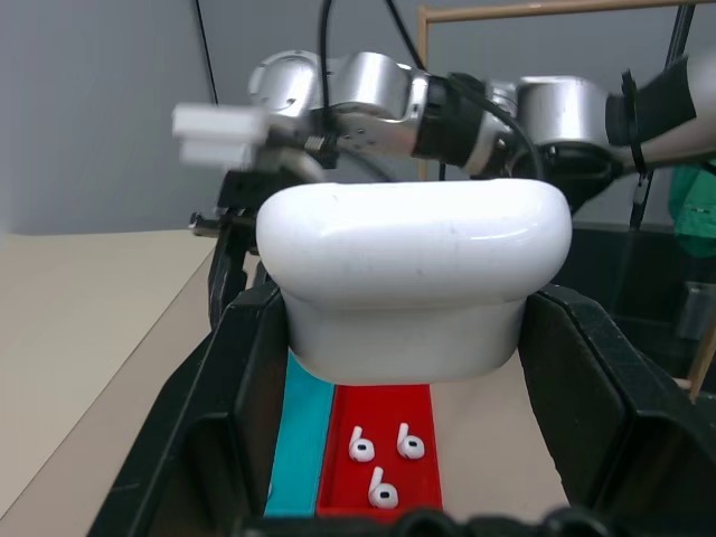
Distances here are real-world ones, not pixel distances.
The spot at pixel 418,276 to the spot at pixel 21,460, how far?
approx. 37.0 cm
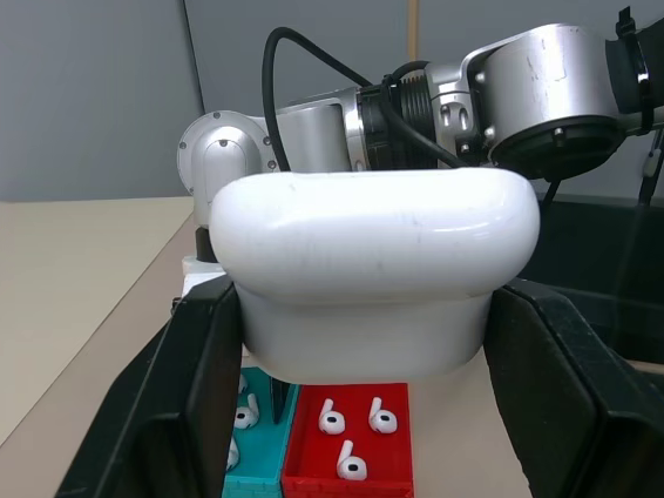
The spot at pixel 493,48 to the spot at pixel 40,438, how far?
approx. 37.3 cm
